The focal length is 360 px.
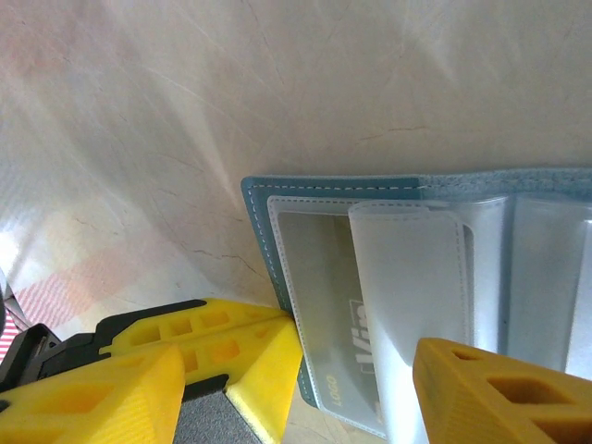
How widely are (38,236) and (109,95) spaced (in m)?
0.187

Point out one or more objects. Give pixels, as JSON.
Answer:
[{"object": "loose clear leaf", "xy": [407, 269]}]

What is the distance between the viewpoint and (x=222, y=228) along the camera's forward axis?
0.144m

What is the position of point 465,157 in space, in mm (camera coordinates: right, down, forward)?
(40, -15, 82)

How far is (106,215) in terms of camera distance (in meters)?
0.197

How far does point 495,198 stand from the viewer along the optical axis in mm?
78

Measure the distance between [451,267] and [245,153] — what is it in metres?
0.072

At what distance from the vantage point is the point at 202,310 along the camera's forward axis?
0.138 m

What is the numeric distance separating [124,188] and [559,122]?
0.169 m

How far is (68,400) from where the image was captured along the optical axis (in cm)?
7.1

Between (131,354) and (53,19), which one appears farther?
(53,19)

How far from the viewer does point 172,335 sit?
0.126 m

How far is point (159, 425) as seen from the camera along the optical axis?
7.9 centimetres

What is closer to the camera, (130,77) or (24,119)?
(130,77)

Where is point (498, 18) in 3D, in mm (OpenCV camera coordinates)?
(39, -39, 69)

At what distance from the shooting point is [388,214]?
8.9 centimetres

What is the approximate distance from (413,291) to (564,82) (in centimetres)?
5.5

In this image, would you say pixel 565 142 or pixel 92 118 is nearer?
pixel 565 142
